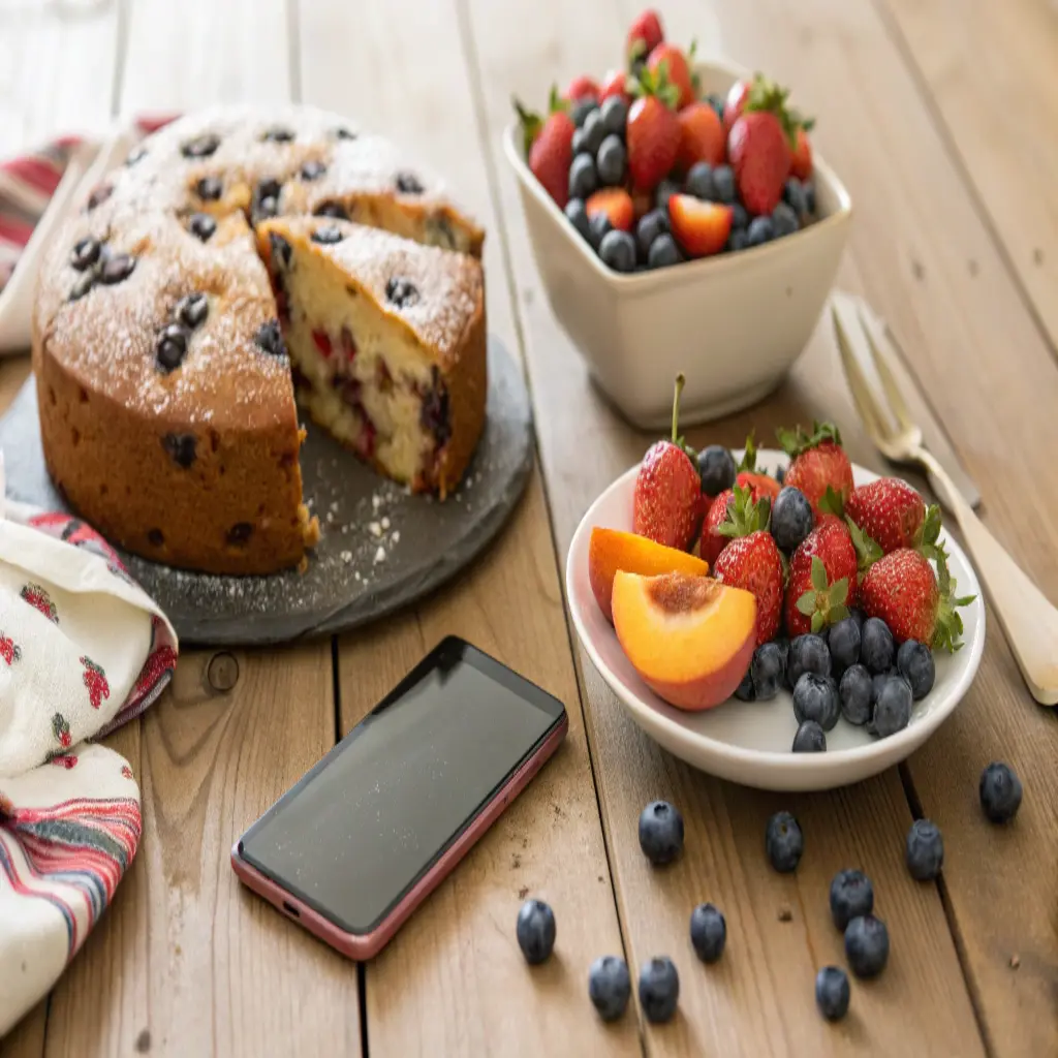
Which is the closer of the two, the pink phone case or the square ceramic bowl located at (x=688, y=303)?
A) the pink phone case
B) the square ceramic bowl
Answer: A
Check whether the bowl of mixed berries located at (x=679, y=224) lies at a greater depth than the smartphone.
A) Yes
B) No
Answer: A
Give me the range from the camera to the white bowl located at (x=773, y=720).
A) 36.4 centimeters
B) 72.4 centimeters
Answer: B
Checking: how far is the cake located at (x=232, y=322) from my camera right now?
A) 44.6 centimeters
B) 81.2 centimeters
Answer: B
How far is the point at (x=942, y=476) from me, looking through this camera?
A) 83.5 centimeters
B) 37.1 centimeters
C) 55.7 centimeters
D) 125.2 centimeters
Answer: A
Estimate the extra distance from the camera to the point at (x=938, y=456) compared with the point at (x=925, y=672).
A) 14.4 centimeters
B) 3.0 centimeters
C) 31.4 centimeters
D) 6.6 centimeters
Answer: A
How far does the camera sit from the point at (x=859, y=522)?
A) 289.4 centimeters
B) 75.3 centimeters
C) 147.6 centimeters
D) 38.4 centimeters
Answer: B
